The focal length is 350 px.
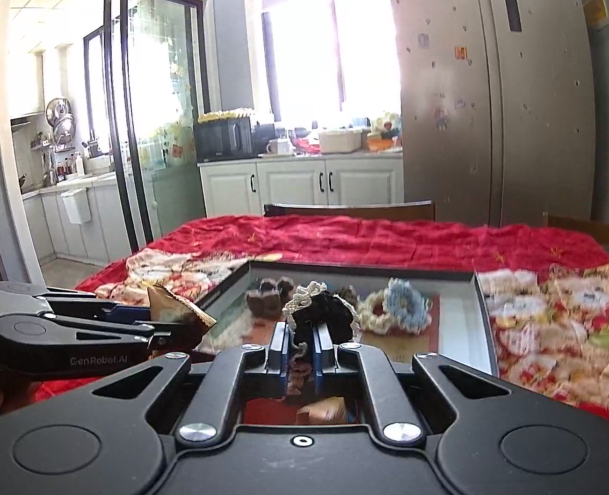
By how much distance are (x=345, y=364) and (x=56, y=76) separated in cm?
443.6

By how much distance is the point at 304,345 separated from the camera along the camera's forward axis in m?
0.129

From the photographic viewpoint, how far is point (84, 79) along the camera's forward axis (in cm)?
297.5

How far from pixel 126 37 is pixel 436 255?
202.8 centimetres

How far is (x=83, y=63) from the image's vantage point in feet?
9.544

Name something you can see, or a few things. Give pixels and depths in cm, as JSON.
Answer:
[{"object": "shallow dark-rimmed box", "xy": [486, 326], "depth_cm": 29.9}, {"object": "soft black crocheted scrunchie", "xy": [327, 309], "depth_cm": 13.8}]

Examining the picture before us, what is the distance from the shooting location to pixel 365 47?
201.8cm

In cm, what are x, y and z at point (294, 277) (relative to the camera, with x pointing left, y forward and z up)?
(1.3, 48.3, -4.2)

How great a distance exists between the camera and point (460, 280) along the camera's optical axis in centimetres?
40.7

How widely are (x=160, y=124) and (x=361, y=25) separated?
1.482 meters

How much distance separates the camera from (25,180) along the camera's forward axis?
2901mm

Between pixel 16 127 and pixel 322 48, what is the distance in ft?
10.849

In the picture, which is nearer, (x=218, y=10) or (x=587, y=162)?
(x=587, y=162)

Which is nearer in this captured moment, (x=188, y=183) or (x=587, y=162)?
(x=587, y=162)

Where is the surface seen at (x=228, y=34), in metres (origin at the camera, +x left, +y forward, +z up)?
(0.566, 2.203, 1.585)

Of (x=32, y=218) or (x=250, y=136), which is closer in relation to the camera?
(x=250, y=136)

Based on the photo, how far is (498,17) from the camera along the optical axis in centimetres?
103.5

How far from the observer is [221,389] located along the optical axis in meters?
0.070
